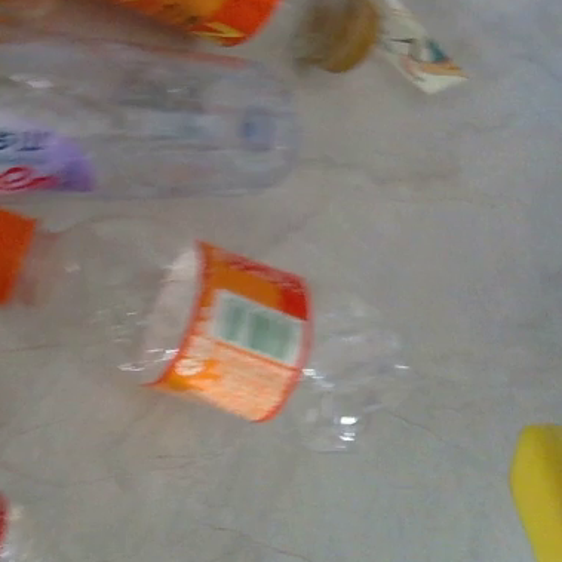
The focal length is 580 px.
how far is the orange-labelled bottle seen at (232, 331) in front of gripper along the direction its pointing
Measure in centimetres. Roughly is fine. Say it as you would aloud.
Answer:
Eight centimetres
